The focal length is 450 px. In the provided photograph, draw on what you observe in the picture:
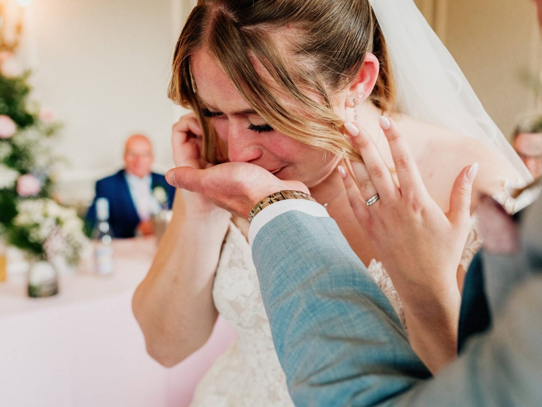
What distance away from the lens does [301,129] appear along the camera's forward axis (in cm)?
96

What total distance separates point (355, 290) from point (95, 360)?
69.9 inches

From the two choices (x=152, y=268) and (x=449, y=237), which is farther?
(x=152, y=268)

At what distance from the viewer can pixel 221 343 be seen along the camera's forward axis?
2246mm

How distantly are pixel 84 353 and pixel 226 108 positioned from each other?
139cm

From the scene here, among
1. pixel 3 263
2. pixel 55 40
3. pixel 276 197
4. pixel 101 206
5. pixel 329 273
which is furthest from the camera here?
pixel 55 40

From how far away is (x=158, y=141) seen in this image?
5080 millimetres

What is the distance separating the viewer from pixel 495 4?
79.2 inches

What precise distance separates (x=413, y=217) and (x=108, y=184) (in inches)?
129

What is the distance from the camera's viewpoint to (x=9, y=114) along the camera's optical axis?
3280mm

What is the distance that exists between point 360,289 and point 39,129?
3.57m

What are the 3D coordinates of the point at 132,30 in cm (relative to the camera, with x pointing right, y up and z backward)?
(-144, 180, -469)

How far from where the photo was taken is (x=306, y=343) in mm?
410

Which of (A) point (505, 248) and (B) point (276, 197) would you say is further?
(B) point (276, 197)

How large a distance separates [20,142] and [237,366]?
2.77 meters

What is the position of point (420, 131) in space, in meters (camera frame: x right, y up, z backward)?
(0.39, 0.19, -1.18)

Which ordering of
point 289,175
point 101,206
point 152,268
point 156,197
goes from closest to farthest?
point 289,175
point 152,268
point 101,206
point 156,197

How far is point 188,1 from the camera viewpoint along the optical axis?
67.0 inches

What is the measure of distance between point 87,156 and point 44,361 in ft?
10.3

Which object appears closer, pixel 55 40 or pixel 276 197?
pixel 276 197

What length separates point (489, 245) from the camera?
0.34 meters

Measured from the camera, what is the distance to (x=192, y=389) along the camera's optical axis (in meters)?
2.15

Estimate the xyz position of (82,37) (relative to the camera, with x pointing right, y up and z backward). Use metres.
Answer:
(-1.83, 1.61, -4.37)
